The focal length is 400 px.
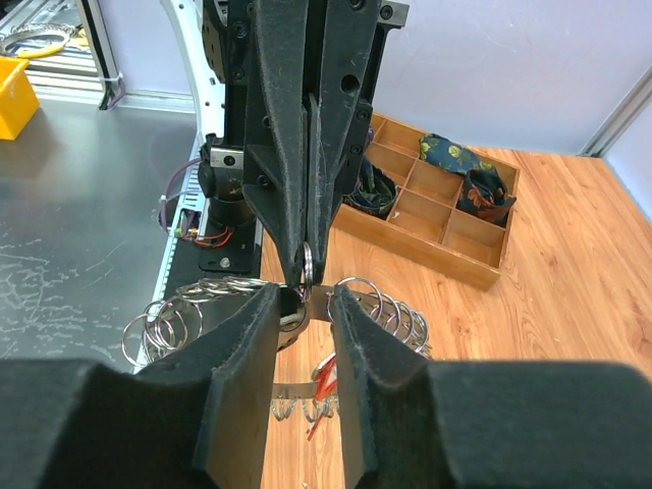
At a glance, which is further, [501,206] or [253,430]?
[501,206]

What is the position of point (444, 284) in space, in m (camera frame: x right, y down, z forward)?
(0.176, 0.062, 0.573)

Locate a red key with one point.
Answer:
(324, 378)

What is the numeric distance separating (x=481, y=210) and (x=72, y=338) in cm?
56.4

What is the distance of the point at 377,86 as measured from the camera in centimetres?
76.9

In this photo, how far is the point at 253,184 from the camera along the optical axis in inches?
7.93

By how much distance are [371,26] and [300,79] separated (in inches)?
1.44

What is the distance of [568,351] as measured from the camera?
53.3 centimetres

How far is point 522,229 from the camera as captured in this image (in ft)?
2.202

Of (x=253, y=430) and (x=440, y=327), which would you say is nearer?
(x=253, y=430)

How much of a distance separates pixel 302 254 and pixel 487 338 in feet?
1.516

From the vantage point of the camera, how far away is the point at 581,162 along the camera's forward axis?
32.52 inches

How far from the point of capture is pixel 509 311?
1.842 ft

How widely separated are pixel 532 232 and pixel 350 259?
1.083 feet

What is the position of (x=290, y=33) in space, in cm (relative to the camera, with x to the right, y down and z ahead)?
(-1.2, -8.1, 15.2)

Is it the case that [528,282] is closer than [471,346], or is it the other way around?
[471,346]

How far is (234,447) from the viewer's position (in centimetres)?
7.3

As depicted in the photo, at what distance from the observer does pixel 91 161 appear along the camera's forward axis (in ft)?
2.052
